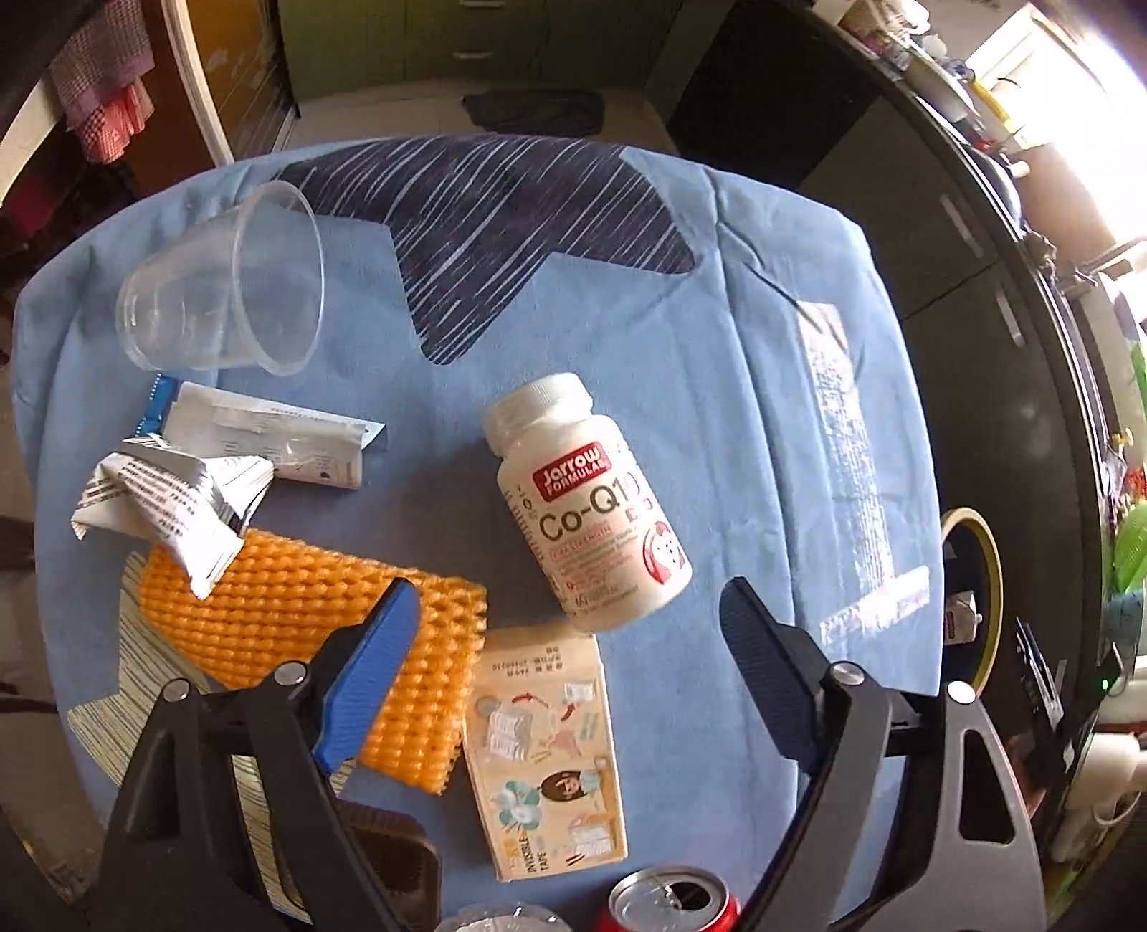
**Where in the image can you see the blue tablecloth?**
(753, 373)

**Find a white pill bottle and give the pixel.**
(588, 502)

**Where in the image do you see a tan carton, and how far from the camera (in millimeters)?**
(549, 746), 142 mm

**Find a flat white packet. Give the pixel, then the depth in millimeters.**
(273, 438), 132 mm

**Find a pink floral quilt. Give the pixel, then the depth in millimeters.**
The camera can't see the pink floral quilt from here.

